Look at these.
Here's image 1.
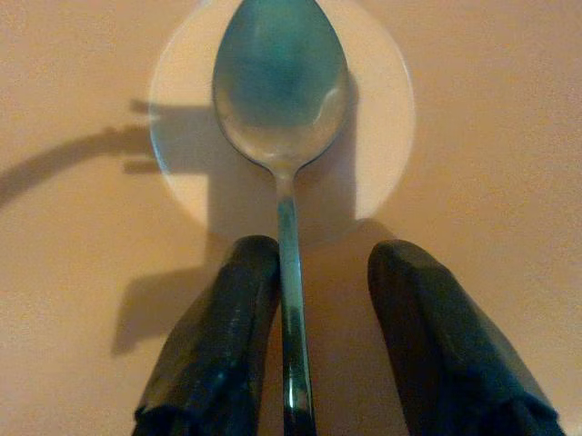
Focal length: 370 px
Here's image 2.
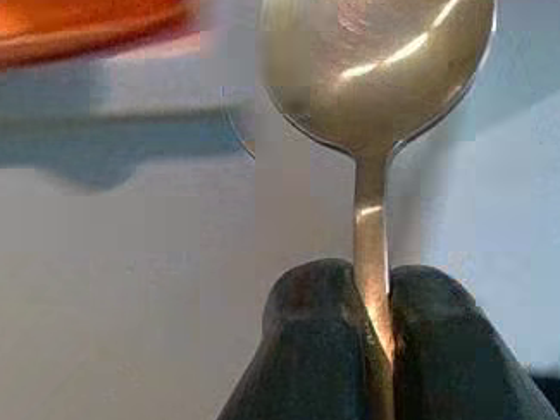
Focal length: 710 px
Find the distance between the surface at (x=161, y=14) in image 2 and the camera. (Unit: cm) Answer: 43.3
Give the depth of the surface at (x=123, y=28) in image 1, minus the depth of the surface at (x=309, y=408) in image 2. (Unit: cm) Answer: 5.2
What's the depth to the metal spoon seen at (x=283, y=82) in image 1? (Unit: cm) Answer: 10.6
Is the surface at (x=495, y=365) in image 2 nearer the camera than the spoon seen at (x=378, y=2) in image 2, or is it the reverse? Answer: surface at (x=495, y=365) in image 2
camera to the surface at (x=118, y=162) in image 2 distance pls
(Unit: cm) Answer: 45.0
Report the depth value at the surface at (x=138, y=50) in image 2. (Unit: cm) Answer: 40.9
